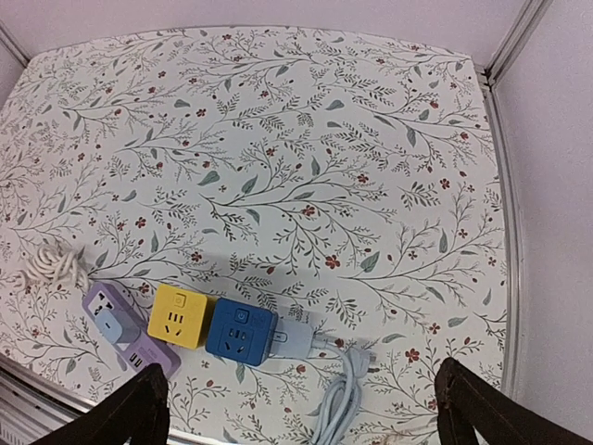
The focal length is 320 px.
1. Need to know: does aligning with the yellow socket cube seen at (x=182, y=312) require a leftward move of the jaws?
yes
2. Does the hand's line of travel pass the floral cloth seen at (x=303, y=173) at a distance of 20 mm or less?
no
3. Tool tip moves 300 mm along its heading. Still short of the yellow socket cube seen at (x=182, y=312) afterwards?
no
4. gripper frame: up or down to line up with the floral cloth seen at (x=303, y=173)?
down
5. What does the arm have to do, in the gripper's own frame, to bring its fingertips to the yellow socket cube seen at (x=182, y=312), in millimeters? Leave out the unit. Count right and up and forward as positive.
-120, -126, 173
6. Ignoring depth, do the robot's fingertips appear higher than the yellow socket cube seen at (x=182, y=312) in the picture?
no
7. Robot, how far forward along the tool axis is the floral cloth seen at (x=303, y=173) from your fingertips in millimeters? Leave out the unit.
367
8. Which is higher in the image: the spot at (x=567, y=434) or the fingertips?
the fingertips
